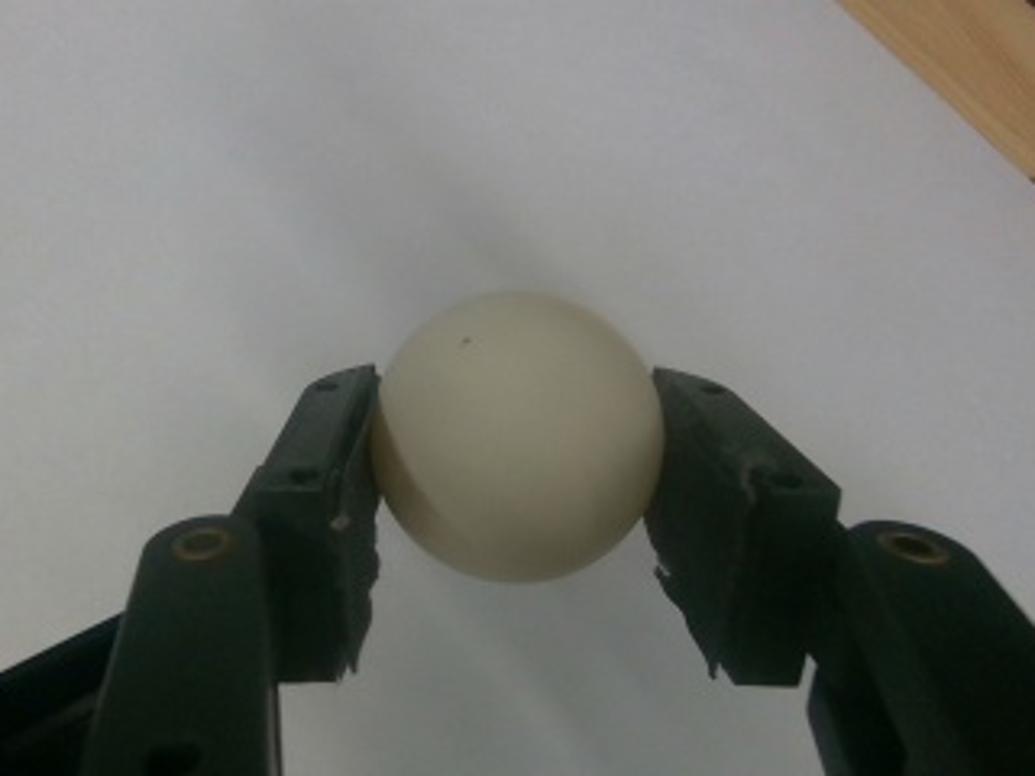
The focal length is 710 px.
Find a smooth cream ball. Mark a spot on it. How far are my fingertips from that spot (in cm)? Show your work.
Where the fingertips would meet: at (497, 428), depth ≈ 11.2 cm
Smooth cream ball: at (506, 522), depth ≈ 8.3 cm
Ahead = object depth − fingertip depth = 8.3 − 11.2 = -2.9 cm
Right of the fingertips ≈ -0.1 cm
Down from the fingertips ≈ 0.9 cm
Straight-line distance = √(ahead² + right² + down²) = √((-2.9)² + (-0.1)² + 0.9²) = 3.0 cm
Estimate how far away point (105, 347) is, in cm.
20.0
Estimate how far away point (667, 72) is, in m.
0.243
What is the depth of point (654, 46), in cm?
24.5
